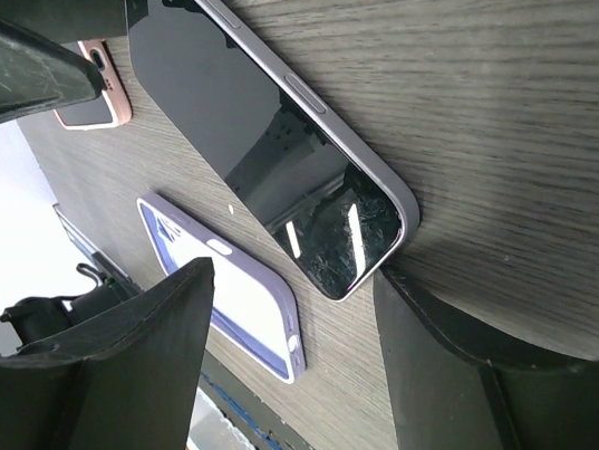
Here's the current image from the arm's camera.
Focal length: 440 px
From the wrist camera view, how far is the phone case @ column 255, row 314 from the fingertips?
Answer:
Close to 11.5 centimeters.
